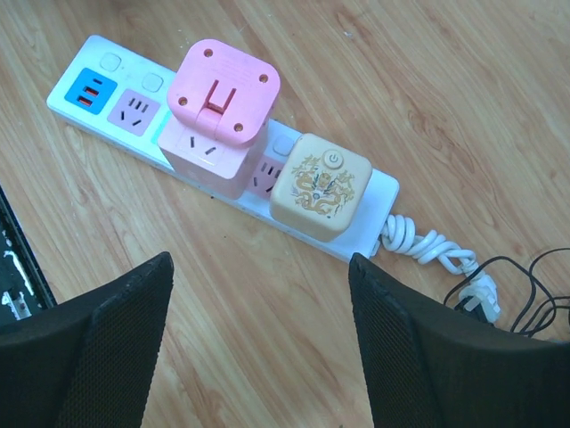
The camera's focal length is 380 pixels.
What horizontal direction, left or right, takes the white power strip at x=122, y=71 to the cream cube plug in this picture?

right

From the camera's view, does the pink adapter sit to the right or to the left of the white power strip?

right

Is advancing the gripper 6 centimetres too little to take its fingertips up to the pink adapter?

yes

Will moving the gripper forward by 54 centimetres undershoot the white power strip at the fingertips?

no

